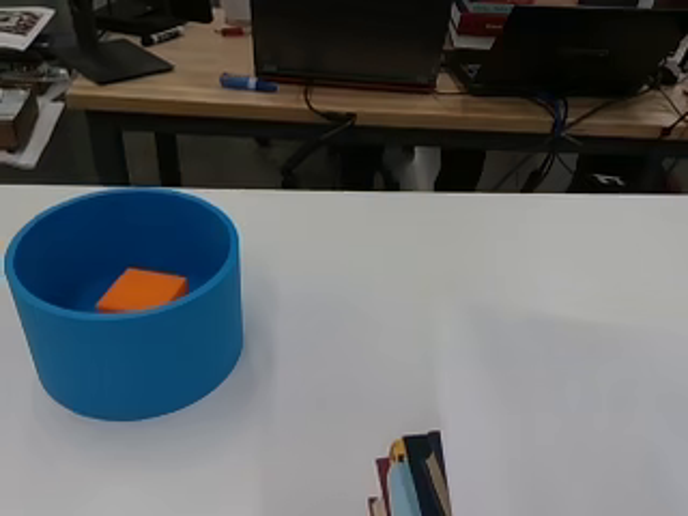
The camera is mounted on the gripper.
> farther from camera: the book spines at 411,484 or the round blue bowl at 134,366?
the round blue bowl
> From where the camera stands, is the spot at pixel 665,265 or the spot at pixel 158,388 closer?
the spot at pixel 158,388
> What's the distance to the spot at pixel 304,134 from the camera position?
about 1260 mm
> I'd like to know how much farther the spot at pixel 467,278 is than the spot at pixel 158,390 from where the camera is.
about 179 mm
